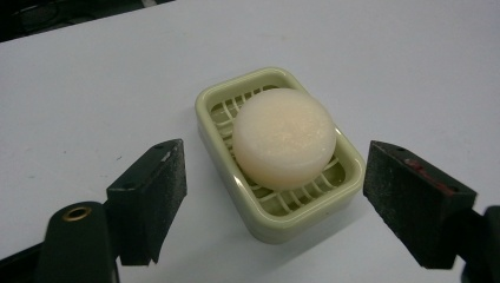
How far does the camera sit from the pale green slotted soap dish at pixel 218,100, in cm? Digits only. 20.2
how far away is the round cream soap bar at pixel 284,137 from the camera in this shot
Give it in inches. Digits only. 6.0
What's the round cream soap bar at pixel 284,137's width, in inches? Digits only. 2.5
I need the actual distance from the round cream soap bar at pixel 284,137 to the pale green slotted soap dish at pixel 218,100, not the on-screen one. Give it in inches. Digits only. 2.9
